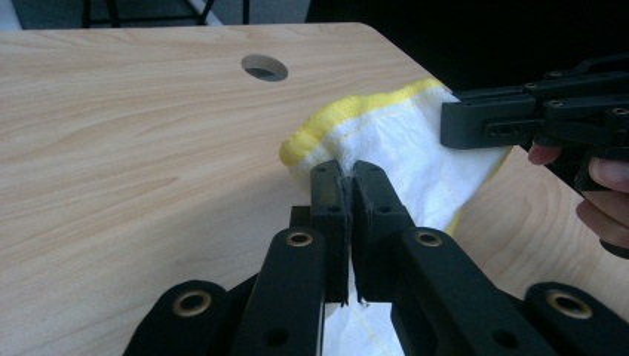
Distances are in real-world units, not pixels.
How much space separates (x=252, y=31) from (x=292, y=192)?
0.240m

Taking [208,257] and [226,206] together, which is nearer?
[208,257]

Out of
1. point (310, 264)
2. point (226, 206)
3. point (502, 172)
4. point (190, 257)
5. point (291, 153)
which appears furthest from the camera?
point (502, 172)

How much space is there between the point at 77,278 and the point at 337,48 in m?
0.375

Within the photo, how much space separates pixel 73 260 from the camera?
0.166 metres

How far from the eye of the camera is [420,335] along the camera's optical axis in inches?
2.53

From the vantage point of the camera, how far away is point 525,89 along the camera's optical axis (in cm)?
16.5

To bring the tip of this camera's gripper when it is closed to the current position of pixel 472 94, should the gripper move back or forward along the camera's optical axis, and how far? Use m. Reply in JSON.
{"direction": "forward", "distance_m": 0.051}

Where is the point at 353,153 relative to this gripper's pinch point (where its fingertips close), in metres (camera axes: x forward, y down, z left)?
(0.001, -0.016, -0.004)

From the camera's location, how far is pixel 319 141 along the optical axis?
119 mm

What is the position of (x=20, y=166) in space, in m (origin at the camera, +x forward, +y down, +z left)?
(0.189, -0.007, 0.174)

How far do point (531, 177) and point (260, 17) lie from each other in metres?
1.777

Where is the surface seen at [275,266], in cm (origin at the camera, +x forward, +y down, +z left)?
(6.3, 1.7, 0.8)

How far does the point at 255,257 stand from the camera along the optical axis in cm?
19.9

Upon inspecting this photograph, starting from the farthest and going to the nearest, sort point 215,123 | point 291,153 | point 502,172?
point 502,172 > point 215,123 > point 291,153

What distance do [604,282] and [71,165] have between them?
16.98 inches

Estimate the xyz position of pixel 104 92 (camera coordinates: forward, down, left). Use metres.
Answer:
(0.247, -0.066, 0.163)

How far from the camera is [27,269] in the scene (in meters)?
0.157

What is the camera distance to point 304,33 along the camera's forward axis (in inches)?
16.59

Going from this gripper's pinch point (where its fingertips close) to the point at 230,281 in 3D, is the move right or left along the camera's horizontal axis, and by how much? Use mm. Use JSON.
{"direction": "left", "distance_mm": 58}

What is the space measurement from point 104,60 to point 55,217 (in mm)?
158

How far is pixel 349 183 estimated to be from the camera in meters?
0.102

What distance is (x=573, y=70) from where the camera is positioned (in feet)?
0.569

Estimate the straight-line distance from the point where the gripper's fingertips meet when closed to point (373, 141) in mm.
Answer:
30

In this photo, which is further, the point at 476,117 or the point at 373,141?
the point at 476,117

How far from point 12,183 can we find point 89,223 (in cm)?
5.0

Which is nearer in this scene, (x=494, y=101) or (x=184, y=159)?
(x=494, y=101)
